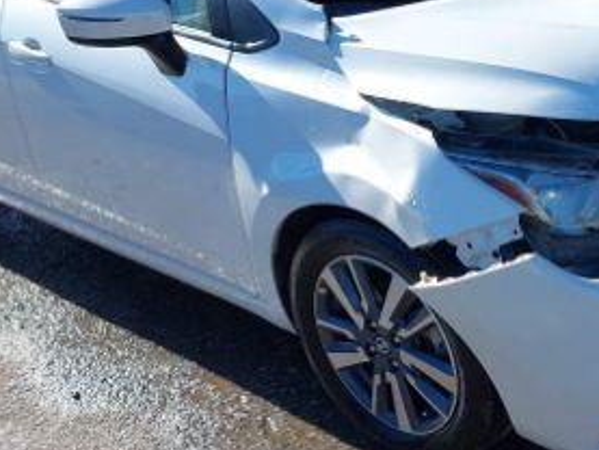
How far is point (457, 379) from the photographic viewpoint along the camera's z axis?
3.17 m

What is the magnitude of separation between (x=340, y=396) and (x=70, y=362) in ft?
4.23

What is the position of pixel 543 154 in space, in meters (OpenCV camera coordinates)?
(0.57, -0.16, 2.83)

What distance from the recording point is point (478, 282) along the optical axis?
2.88m

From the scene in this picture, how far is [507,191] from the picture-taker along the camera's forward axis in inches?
111

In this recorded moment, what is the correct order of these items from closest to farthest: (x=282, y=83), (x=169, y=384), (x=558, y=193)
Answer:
1. (x=558, y=193)
2. (x=282, y=83)
3. (x=169, y=384)

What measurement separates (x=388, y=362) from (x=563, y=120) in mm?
928

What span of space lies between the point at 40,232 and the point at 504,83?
3.33 meters

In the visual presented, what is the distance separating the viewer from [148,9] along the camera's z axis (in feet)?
11.4

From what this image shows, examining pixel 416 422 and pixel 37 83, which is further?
pixel 37 83

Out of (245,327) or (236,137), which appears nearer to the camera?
(236,137)

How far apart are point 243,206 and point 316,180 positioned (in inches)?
15.5

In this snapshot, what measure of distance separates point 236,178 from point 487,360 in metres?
0.97

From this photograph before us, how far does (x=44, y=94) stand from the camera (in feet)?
14.1

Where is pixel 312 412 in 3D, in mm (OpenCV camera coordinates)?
(43, 584, 3883)

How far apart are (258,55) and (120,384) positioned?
1426 mm

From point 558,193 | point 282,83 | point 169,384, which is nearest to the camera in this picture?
point 558,193

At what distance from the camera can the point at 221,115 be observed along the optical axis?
139 inches

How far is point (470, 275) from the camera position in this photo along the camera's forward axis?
9.49 feet

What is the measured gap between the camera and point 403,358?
334 cm

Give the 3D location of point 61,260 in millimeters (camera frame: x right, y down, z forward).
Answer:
(-1003, 151, 5410)

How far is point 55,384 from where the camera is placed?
442 cm

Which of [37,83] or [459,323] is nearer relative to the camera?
[459,323]
